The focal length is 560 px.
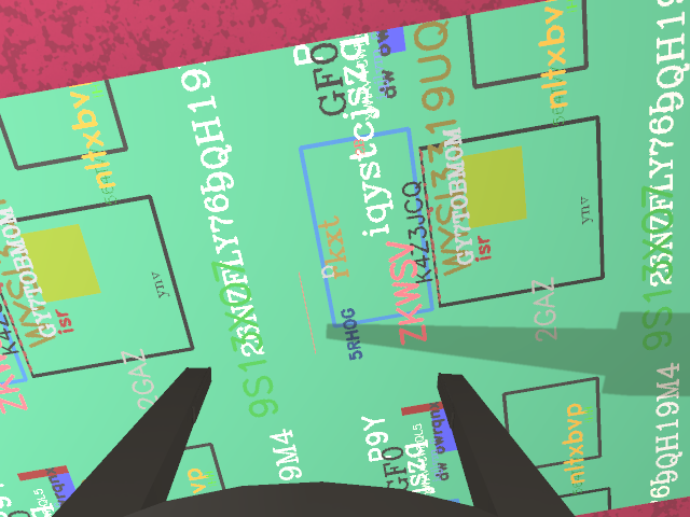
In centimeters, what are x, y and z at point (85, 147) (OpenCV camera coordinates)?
(-6.9, -3.0, 14.9)

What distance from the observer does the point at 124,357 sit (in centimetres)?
16.8

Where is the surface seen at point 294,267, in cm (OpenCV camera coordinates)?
(-1.4, 0.3, 16.2)

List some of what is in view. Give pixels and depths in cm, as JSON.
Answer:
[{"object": "book", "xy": [361, 257], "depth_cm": 16.2}]

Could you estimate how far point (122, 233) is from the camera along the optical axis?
0.157 m

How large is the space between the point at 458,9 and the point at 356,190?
6.6 centimetres

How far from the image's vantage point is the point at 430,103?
0.149 meters

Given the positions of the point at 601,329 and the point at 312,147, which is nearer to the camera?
the point at 312,147

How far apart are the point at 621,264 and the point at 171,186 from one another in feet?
0.430

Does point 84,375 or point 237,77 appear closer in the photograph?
point 237,77

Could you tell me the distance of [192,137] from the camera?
0.150 m

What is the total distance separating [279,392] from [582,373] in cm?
9.5

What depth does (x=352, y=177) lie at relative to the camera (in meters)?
0.154

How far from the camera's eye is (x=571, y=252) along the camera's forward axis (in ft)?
0.537

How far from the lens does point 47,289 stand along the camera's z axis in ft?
0.527

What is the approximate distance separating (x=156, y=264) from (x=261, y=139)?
0.047m

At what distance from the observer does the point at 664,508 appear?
0.754 feet
